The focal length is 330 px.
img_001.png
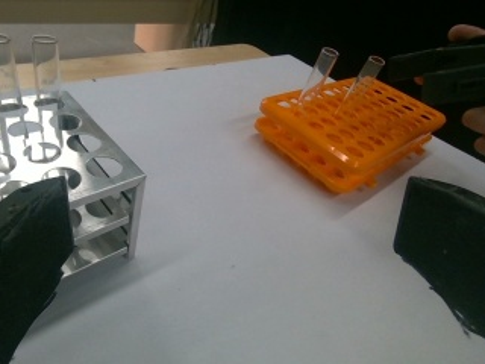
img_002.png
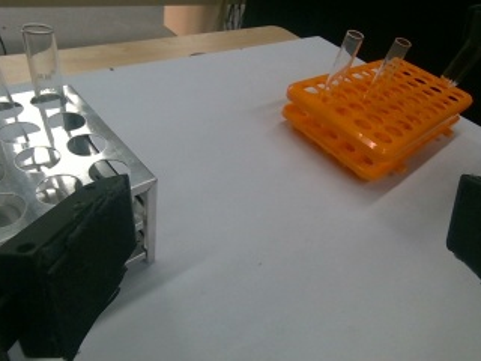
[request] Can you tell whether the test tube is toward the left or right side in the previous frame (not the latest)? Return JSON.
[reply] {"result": "left"}
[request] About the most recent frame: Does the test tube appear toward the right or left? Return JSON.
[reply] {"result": "left"}
